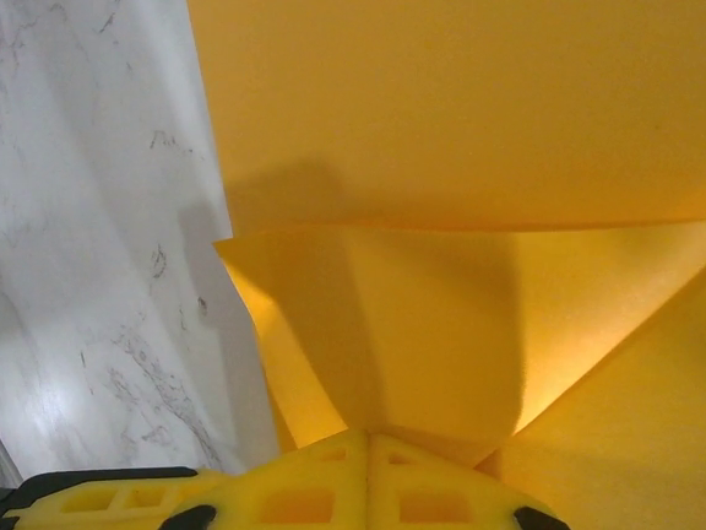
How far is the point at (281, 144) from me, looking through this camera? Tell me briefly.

About 3.8 inches.

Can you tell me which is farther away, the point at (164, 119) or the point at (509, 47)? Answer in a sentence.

The point at (164, 119) is farther.

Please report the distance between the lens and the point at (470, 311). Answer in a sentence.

I'd estimate 2.7 inches.

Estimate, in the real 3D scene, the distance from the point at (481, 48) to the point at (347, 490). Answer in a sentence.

It's about 2.5 inches.

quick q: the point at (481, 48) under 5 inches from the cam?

Yes

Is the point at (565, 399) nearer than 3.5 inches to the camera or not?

Yes

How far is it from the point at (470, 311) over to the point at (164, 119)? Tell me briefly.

roughly 3.9 inches

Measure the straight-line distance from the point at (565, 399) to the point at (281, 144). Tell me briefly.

Around 2.7 inches.

